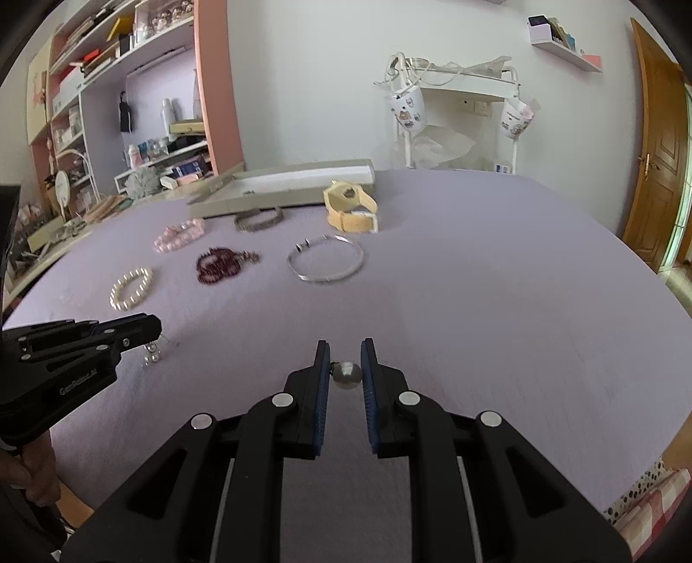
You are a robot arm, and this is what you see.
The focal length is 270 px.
Between the spot at (356, 265) and the single pearl earring at (347, 375), the object deeper in the scene is the spot at (356, 265).
Depth-wise, of the spot at (234, 159) and the spot at (125, 243), the nearer is the spot at (125, 243).
The camera sees the spot at (342, 290) at a depth of 0.21 metres.
The spot at (214, 109) is more remote from the camera than the spot at (153, 245) by 0.32 metres.
The actual distance between the spot at (234, 159) and the single pearl earring at (347, 375) is close to 0.95 metres.
